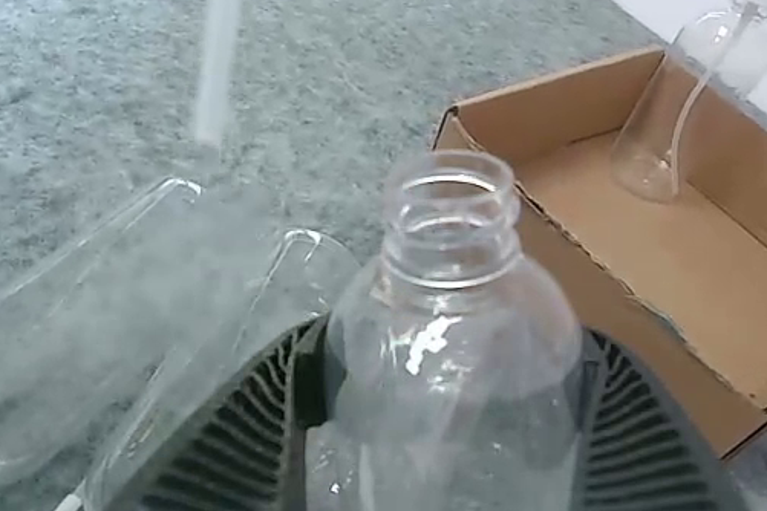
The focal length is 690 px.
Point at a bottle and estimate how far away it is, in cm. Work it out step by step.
Location: (723, 48)
Edges: (689, 23), (761, 75)
Span in pixels = √((761 - 689)² + (75 - 23)²) = 89 px
Actual span ≈ 3.9 cm
Distance = focal length × actual span / span in pixels = 690 × 3.9 / 89 = 30.2 cm
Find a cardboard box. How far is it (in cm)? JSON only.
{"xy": [737, 288], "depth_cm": 32.5}
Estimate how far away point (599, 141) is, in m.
0.377
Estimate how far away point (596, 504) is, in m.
0.086
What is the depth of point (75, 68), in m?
0.301
